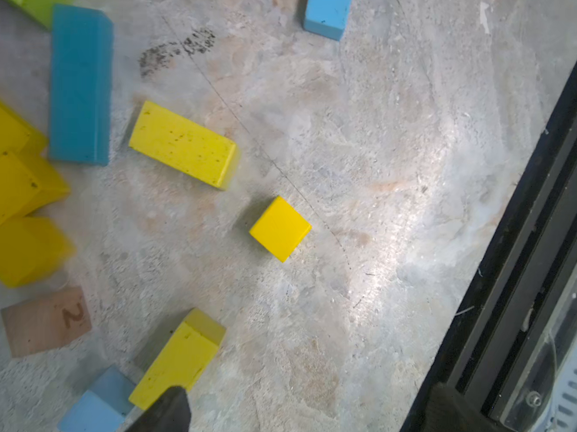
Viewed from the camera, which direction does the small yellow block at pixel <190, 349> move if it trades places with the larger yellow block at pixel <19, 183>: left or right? Left.
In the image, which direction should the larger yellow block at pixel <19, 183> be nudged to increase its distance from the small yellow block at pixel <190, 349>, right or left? Left.
